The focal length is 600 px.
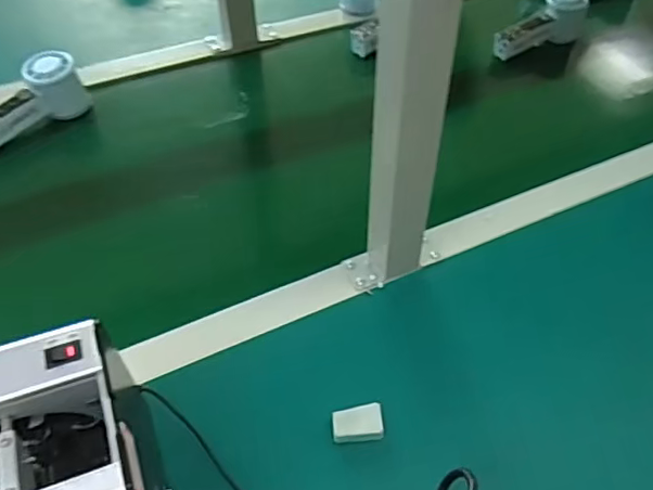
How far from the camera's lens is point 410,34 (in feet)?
1.308

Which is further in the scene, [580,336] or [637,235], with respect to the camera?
[637,235]

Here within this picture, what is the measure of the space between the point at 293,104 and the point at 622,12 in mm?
597

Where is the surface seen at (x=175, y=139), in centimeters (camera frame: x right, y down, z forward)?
(-21.4, -15.0, 89.7)

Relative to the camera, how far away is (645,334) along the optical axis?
54.1cm

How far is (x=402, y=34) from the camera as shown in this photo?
40.3cm

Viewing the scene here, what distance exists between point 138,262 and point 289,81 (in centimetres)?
36.2

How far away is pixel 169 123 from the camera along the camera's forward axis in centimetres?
87.6

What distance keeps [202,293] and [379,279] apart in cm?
53.5

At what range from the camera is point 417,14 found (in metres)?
0.389

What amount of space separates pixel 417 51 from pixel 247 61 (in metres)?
0.525

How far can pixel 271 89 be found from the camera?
933mm

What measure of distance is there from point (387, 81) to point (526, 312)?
26.1cm

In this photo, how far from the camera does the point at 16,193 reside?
30.80 inches

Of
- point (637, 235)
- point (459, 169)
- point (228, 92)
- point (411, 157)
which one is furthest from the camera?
point (459, 169)

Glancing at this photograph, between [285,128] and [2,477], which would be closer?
[2,477]

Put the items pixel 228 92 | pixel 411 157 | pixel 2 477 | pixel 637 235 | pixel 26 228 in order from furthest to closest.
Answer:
pixel 228 92
pixel 26 228
pixel 637 235
pixel 411 157
pixel 2 477

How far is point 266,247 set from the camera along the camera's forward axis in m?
1.082

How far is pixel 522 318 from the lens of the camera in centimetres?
55.6

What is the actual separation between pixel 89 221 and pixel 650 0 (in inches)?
48.90

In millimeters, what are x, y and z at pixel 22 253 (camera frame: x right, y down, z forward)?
(-396, 12, 829)

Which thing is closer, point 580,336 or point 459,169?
point 580,336

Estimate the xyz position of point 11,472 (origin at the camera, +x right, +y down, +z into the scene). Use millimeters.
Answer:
(-175, 127, 346)
